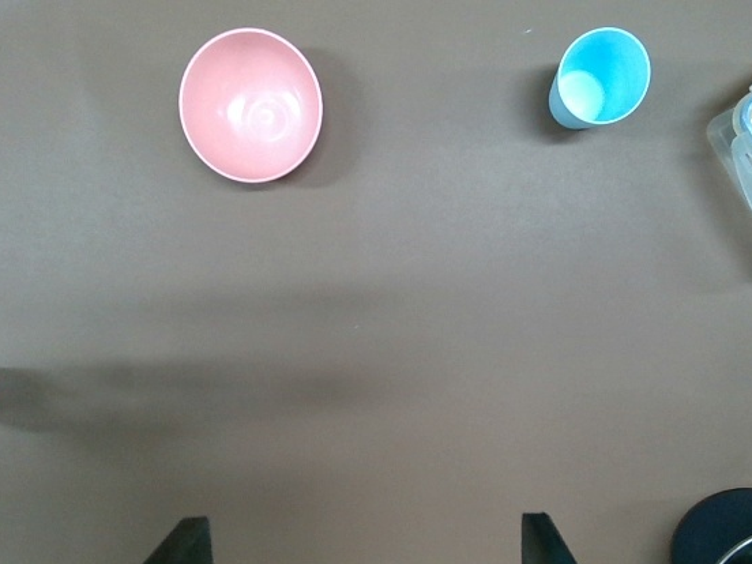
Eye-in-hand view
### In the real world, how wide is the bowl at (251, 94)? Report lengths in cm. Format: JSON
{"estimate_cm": 13}

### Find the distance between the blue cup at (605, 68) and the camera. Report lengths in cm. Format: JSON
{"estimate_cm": 49}

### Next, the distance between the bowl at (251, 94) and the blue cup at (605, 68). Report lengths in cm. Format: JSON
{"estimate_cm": 34}

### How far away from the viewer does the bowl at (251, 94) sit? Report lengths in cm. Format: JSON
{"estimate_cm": 52}

